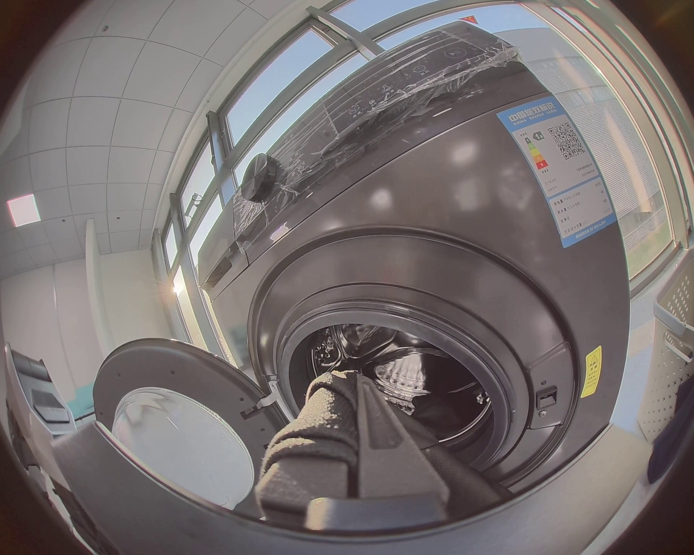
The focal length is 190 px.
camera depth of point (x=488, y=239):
4 inches
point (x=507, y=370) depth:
5 inches
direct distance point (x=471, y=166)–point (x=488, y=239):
2 inches
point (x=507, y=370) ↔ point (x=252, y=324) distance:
13 inches
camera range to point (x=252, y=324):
11 inches
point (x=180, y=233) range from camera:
84 inches
